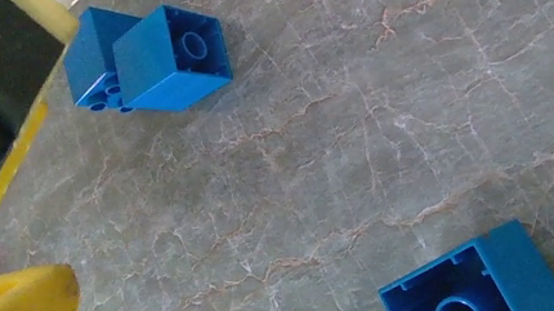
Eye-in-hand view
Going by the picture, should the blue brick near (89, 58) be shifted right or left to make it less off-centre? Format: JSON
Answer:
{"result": "right"}
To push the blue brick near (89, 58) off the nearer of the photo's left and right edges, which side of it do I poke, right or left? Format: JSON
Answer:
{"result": "right"}
